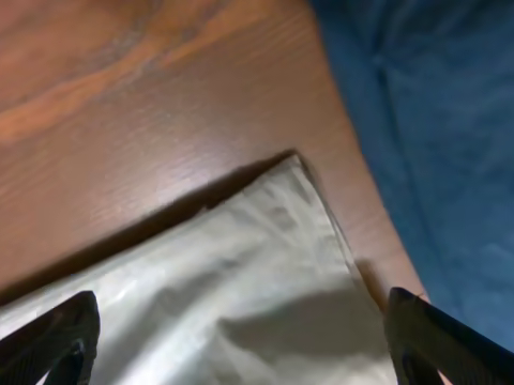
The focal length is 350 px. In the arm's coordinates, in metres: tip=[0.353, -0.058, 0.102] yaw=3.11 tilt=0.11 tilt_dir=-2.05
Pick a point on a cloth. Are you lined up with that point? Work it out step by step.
Cloth: at (459, 71)
Going straight down, the gripper lands at: (230, 186)
Error right in the picture ≈ 0.112 m
Error up in the picture ≈ 0.065 m
Picture right, in the arm's axes = (cos(yaw), sin(yaw)) = (cos(3.11), sin(3.11)) = (-1.000, 0.032)
Picture up, in the arm's axes = (-sin(yaw), cos(yaw)) = (-0.032, -1.000)
Move = error right × picture right + error up × picture up = 0.112 × (-1.000, 0.032) + 0.065 × (-0.032, -1.000) = (-0.114, -0.061) m
Goal = tip + move = (0.353, -0.058) + (-0.114, -0.061) = (0.239, -0.119) m
Length of the move = √((-0.114)² + (-0.061)²) = 0.129 m
Lined up (within 0.02 m)? 0.129 ≥ 0.02, so no
